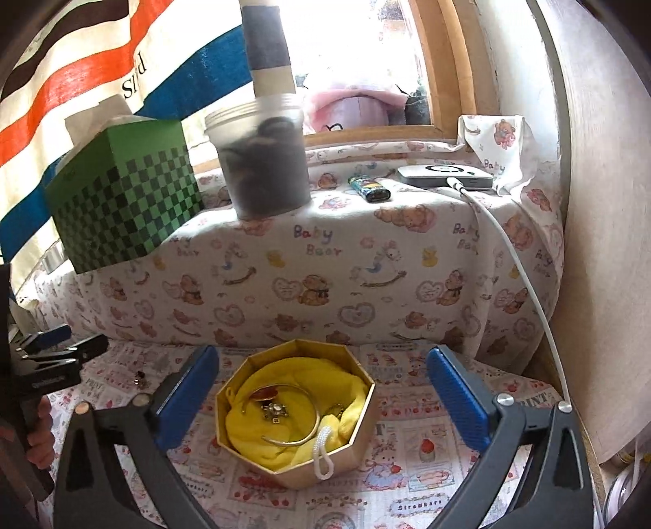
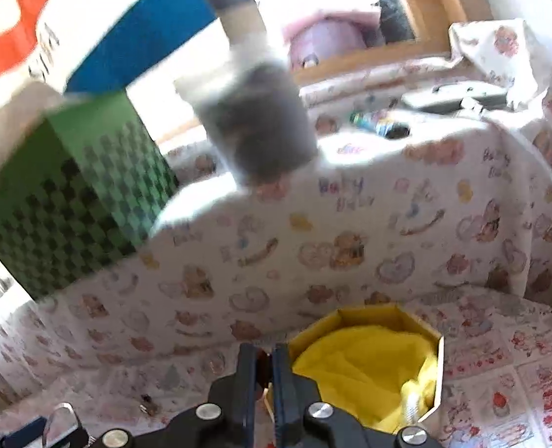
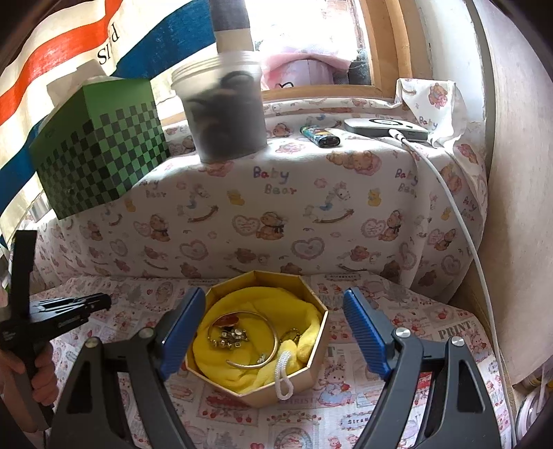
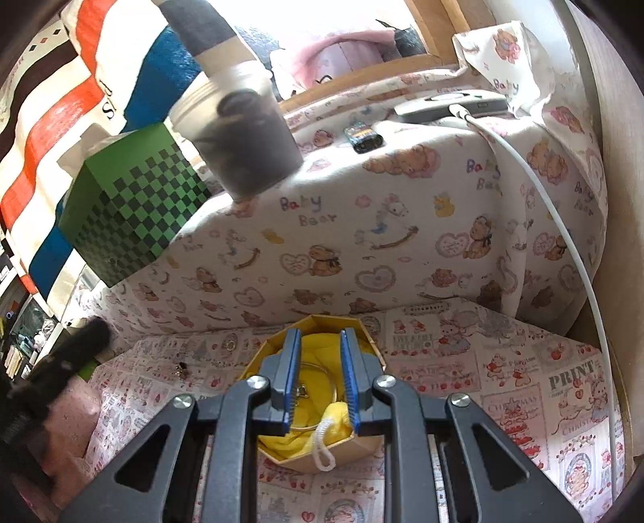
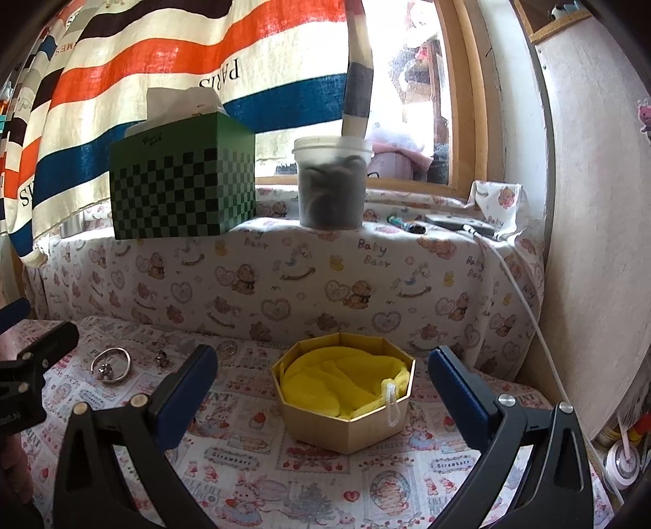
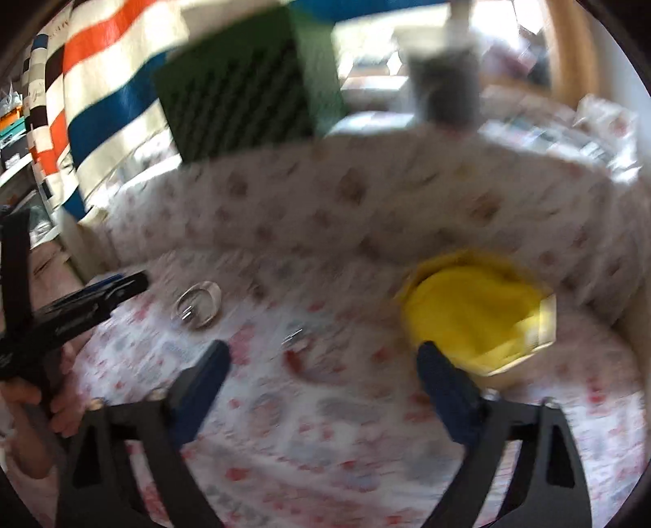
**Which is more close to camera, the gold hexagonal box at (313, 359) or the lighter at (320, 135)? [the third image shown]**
Of the gold hexagonal box at (313, 359) and the lighter at (320, 135), the one in front from the camera's view is the gold hexagonal box.

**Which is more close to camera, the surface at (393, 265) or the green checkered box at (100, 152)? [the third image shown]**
Of the surface at (393, 265) and the green checkered box at (100, 152), nearest the camera position is the green checkered box at (100, 152).

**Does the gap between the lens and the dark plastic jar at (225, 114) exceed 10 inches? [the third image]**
no

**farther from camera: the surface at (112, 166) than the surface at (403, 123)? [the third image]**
no

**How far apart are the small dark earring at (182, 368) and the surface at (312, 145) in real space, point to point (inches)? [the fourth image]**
The estimated distance from the surface at (312, 145) to the small dark earring at (182, 368) is 12.8 inches.

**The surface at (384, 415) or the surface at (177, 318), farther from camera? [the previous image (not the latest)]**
Comparing the surface at (177, 318) and the surface at (384, 415), the more distant object is the surface at (177, 318).

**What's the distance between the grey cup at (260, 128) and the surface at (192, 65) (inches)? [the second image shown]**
The Euclidean distance from the grey cup at (260, 128) to the surface at (192, 65) measures 2.7 inches.

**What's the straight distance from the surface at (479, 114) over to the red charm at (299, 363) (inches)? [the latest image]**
Going straight from the surface at (479, 114) to the red charm at (299, 363) covers 10.7 inches.

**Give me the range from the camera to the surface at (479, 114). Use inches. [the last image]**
The camera is separated from the surface at (479, 114) by 6.2 inches.

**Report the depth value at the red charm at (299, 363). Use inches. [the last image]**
Judging by eye, the red charm at (299, 363) is 7.5 inches from the camera.

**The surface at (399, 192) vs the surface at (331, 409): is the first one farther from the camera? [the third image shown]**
yes

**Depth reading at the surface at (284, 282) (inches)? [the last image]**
The range from the camera to the surface at (284, 282) is 10.6 inches.

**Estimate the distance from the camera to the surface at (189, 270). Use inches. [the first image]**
The surface at (189, 270) sits 8.8 inches from the camera.

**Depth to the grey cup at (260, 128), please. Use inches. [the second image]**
The grey cup at (260, 128) lies at roughly 8.4 inches from the camera.

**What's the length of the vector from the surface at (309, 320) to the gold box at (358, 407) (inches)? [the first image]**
Measured in 3D, the distance from the surface at (309, 320) to the gold box at (358, 407) is 4.5 inches.

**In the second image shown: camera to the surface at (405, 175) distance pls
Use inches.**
The z-distance from the camera to the surface at (405, 175) is 7.7 inches.

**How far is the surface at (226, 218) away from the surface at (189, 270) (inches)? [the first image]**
In the real scene, the surface at (226, 218) and the surface at (189, 270) are separated by 2.6 inches, point to point.

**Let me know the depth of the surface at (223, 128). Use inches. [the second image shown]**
The surface at (223, 128) appears at a camera distance of 8.4 inches.

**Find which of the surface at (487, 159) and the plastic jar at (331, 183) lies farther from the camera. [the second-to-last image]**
For the surface at (487, 159) versus the plastic jar at (331, 183), the deeper object is the surface at (487, 159).

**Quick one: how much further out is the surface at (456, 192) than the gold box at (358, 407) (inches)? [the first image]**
Seen from the camera, the surface at (456, 192) lies further off than the gold box at (358, 407) by about 1.5 inches.

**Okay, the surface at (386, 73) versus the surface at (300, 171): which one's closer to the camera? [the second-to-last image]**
Of the surface at (386, 73) and the surface at (300, 171), the one in front from the camera's view is the surface at (300, 171).

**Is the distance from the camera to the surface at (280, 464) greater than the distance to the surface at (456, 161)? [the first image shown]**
no

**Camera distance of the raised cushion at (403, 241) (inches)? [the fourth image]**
The camera is separated from the raised cushion at (403, 241) by 6.9 inches.

